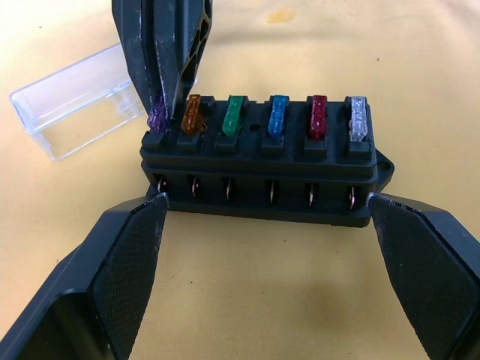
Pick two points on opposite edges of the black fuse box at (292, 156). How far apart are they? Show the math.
Actual size ≈ 10.1 cm
Endpoints: (141, 143), (393, 165)
Apparent size = √((393 − 141)² + (165 − 143)²) = 253 px
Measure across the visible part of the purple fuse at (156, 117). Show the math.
Actual size ≈ 1.3 cm
Endpoints: (153, 101), (160, 134)
Apparent size = √((160 − 153)² + (134 − 101)²) = 34 px
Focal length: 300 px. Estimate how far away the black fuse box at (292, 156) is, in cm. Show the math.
Distance from the camera = focal length × actual size ÷ apparent size = 300 × 10.1 ÷ 253 = 12.0 cm
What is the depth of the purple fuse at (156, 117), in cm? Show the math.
Distance from the camera = focal length × actual size ÷ apparent size = 300 × 1.3 ÷ 34 = 11.5 cm
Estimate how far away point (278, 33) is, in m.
0.203
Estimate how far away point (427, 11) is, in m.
0.199
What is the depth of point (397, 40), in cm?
18.4
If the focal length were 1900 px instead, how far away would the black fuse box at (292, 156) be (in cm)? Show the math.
Distance from the camera = focal length × actual size ÷ apparent size = 1900 × 10.1 ÷ 253 = 75.8 cm
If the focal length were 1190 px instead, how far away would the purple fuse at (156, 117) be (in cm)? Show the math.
Distance from the camera = focal length × actual size ÷ apparent size = 1190 × 1.3 ÷ 34 = 45.5 cm
